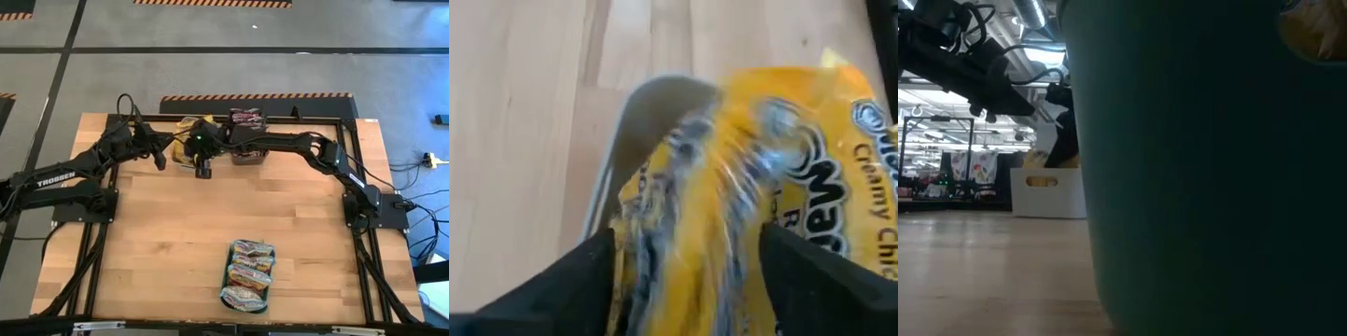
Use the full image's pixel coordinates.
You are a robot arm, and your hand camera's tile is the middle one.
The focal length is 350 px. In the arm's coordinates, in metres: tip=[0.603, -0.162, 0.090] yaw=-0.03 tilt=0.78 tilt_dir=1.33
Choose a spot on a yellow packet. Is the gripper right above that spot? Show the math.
Yellow packet: pixel (701, 242)
Going straight down, the gripper lands at: (682, 247)
Error right in the image ≈ 0.003 m
Error up in the image ≈ 0.000 m
Image right, in the arm's axes = (cos(yaw), sin(yaw)) = (cos(-0.03), sin(-0.03)) = (1.000, -0.030)
Image up, in the arm's axes = (-sin(yaw), cos(yaw)) = (0.030, 1.000)
Move = error right × image right + error up × image up = 0.003 × (1.000, -0.030) + 0.000 × (0.030, 1.000) = (0.003, 0.000) m
Goal = tip + move = (0.603, -0.162) + (0.003, 0.000) = (0.606, -0.162) m
Distance to move = √(0.003² + 0.000²) = 0.003 m
Lined up (within 0.02 m)? 0.003 < 0.02, so yes
